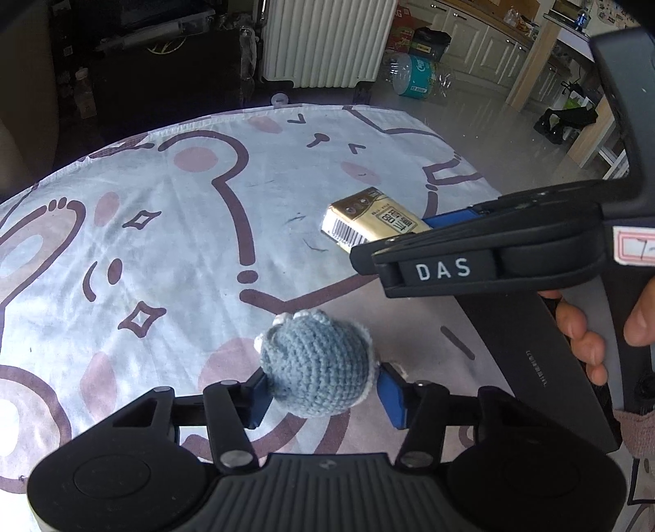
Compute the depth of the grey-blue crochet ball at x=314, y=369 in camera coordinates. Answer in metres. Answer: about 0.124 m
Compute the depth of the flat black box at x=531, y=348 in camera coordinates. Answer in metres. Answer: about 0.172 m
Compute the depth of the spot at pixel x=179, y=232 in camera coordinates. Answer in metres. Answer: about 0.227 m
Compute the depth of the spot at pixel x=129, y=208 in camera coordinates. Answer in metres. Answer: about 0.232 m
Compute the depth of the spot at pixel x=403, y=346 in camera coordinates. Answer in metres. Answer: about 0.206 m
